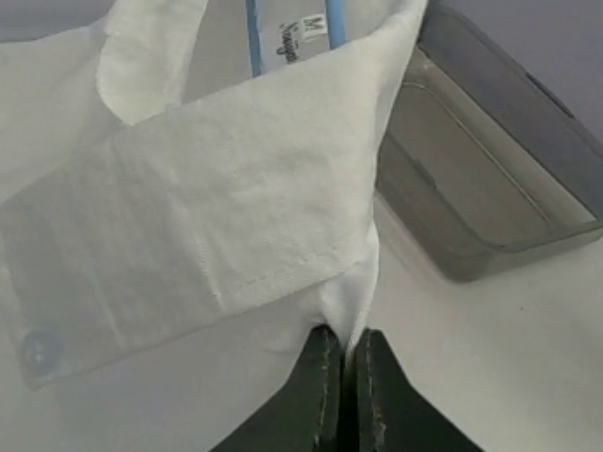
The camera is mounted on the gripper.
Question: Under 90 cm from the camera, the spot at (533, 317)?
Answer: yes

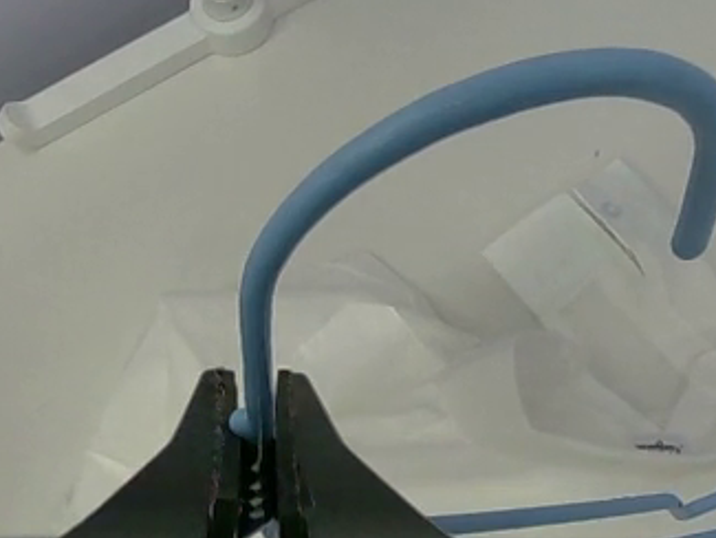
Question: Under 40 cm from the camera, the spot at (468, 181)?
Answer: no

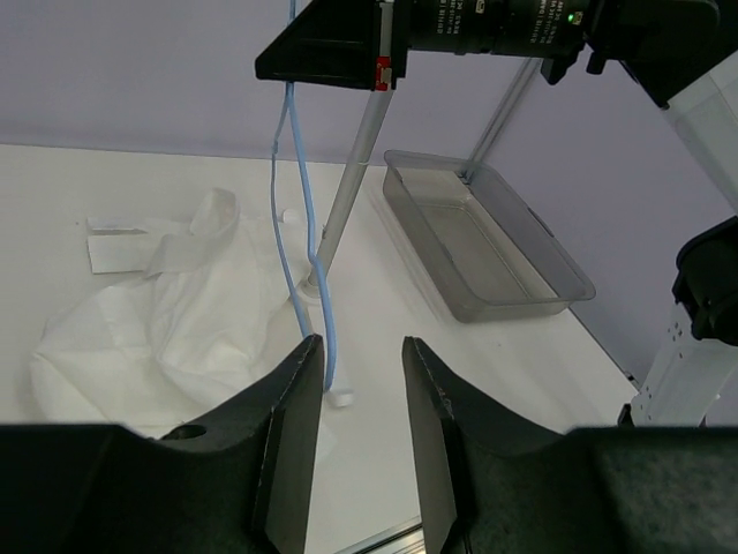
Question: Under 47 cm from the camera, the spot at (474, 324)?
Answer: no

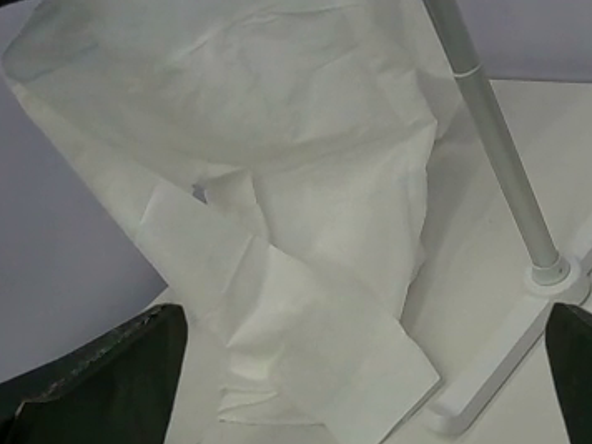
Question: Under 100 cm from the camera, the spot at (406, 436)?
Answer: yes

